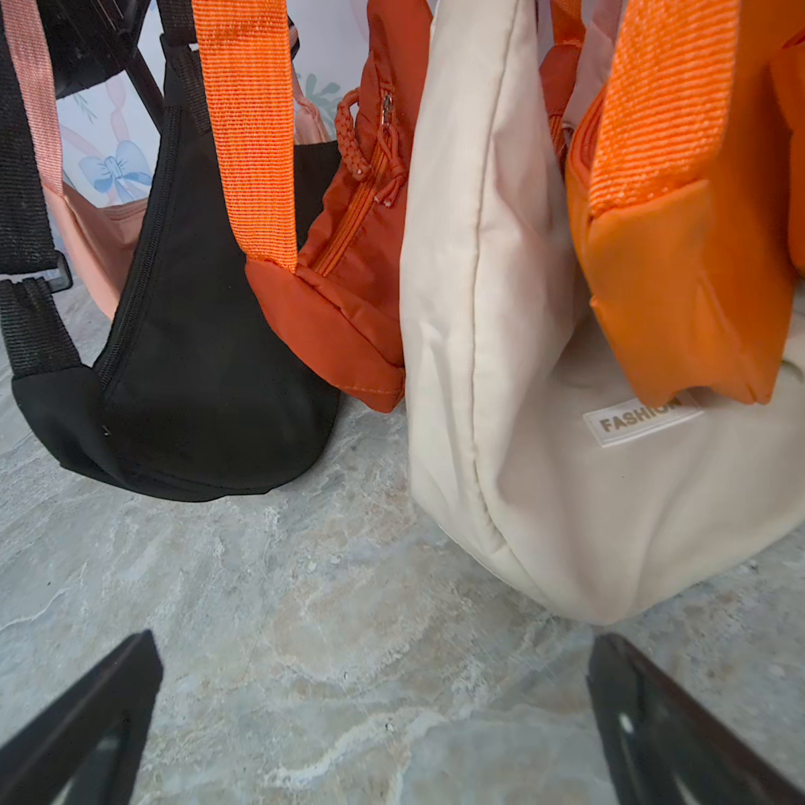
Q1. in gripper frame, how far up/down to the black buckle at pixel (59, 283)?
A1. Move 4.6 cm up.

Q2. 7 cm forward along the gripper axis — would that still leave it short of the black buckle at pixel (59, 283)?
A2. Yes

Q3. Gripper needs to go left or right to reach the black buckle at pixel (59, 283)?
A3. Left, no doubt.

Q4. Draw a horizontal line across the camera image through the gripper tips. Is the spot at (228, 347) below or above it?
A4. In the camera image, the spot at (228, 347) is above the gripper tips.

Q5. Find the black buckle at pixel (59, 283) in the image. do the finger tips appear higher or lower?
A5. In the image, the finger tips appear lower than the black buckle at pixel (59, 283).

